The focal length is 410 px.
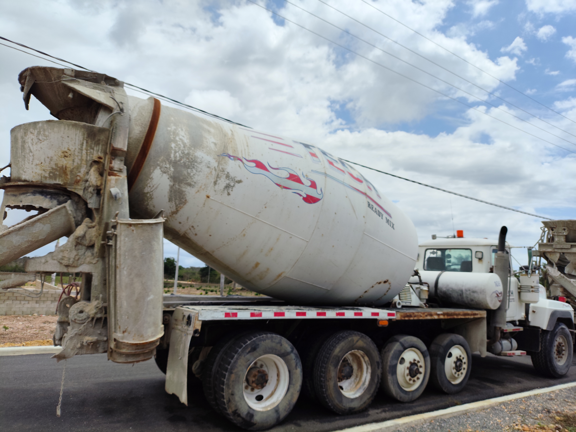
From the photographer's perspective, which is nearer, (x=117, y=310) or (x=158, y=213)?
(x=117, y=310)

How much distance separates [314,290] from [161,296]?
7.81 feet

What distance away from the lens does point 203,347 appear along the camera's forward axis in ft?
16.9

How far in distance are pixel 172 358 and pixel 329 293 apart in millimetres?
2422

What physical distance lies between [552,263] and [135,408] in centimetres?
1285

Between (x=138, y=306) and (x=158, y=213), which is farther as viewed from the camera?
(x=158, y=213)

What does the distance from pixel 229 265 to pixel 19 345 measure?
6.93 metres

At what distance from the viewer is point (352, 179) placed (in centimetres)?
621

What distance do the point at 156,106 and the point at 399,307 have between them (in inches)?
197

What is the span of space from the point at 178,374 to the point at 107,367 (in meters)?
3.94

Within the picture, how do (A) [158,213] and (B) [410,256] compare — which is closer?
(A) [158,213]

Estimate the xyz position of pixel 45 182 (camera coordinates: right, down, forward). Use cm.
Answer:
(-251, -35, 425)

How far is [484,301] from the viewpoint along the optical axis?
24.8 ft

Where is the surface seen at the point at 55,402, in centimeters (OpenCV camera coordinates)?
(-304, 244, 536)

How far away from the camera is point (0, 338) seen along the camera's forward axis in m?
9.98

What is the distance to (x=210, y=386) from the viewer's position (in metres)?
4.61

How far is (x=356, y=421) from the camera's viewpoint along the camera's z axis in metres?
5.22

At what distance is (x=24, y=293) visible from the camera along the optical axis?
5.28m

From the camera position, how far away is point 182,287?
98.8 feet

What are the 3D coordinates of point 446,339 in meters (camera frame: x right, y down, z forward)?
(2.63, 2.06, 6.82)

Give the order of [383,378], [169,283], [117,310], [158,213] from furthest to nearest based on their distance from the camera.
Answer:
[169,283] → [383,378] → [158,213] → [117,310]

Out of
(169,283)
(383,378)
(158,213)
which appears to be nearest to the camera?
(158,213)

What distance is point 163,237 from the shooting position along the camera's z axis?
4281 millimetres
